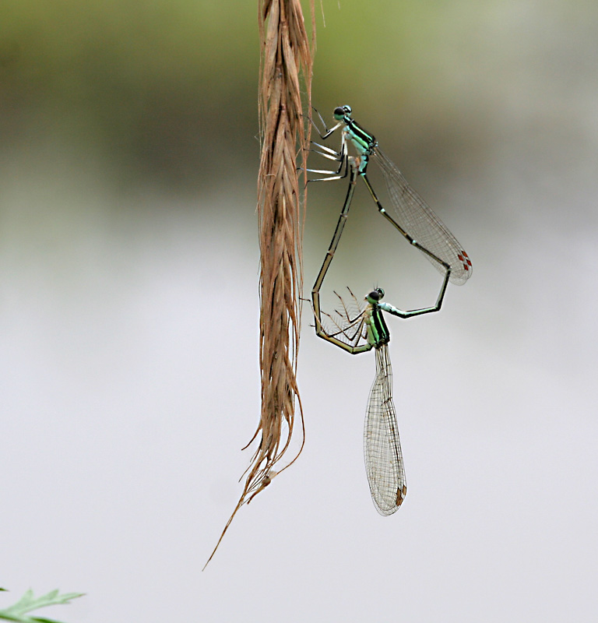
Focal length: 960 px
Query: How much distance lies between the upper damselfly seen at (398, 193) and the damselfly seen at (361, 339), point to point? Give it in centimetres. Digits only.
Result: 1.8
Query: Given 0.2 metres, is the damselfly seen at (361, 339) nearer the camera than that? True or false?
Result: true
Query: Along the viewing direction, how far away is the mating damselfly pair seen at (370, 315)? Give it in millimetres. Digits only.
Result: 99
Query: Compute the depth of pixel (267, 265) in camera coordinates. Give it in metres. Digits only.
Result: 0.093
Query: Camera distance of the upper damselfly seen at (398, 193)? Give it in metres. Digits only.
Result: 0.108
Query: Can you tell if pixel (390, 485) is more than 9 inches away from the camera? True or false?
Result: false
